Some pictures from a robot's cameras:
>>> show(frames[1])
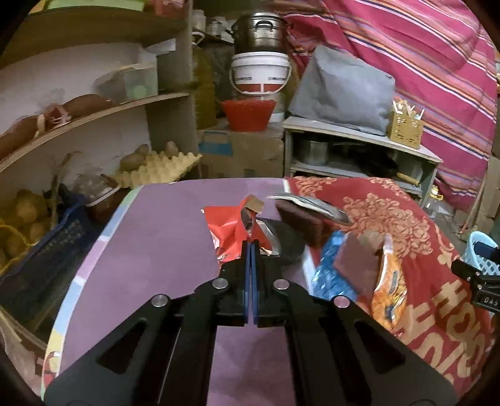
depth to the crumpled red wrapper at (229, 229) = 0.15 meters
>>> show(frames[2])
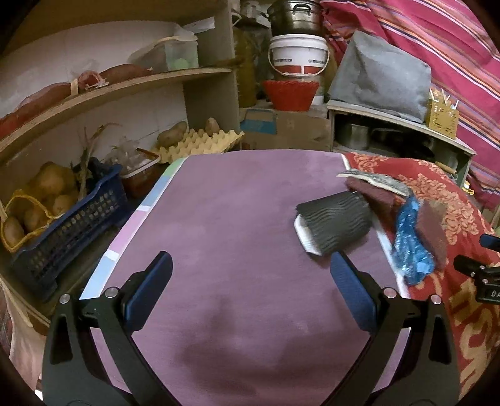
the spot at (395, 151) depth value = 0.74 meters
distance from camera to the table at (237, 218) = 0.25 meters
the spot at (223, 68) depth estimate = 0.55 meters
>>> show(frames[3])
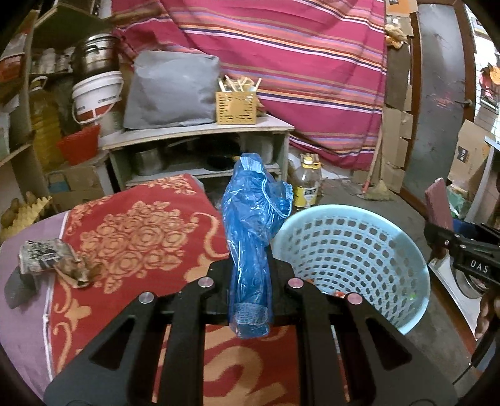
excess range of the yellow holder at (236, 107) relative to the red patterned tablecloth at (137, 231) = 0.38 meters
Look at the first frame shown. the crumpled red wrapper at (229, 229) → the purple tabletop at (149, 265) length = 0.17 meters
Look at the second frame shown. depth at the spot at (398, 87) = 0.52 meters
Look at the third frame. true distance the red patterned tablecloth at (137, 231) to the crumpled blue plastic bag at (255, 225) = 0.27 meters
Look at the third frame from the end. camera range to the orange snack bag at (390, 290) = 0.16 meters
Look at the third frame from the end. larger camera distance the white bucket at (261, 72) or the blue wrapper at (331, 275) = the white bucket
